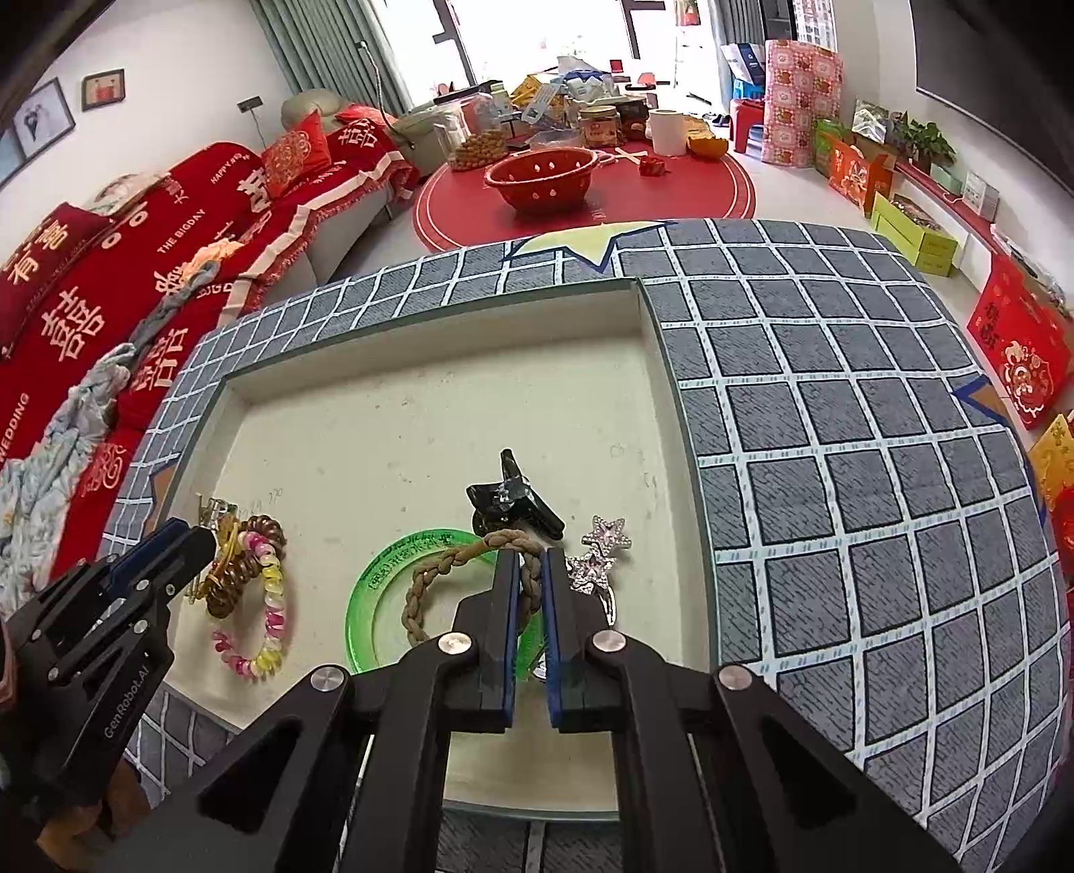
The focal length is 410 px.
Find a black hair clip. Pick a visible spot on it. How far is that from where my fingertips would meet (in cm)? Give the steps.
Where the fingertips would meet: at (529, 573), depth ≈ 12.9 cm
Black hair clip: at (501, 504), depth ≈ 14.6 cm
Forward = object depth - fingertip depth = 14.6 - 12.9 = 1.7 cm
Right of the fingertips ≈ -1.0 cm
Down from the fingertips ≈ -2.0 cm
Straight-line distance = sqrt(forward^2 + right^2 + down^2) = sqrt(1.7^2 + (-1.0)^2 + (-2.0)^2) = 2.8 cm
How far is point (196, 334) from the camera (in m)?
0.760
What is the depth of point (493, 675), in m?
0.074
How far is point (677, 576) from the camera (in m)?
0.137
